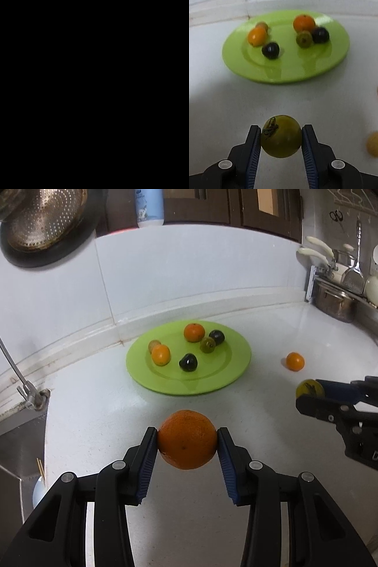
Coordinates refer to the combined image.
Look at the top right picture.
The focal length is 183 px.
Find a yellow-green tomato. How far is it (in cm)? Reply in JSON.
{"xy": [281, 136], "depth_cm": 11.0}
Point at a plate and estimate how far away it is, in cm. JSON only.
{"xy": [334, 61], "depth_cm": 24.5}
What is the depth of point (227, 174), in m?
0.071
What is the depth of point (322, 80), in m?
0.249
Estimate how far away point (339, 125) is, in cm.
19.5
